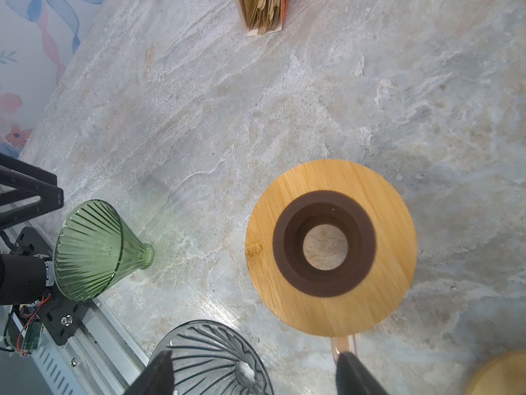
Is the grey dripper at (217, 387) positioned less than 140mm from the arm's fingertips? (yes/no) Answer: No.
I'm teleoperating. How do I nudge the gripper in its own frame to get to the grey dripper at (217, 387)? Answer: 36mm to the left; 173mm down; 101mm forward.
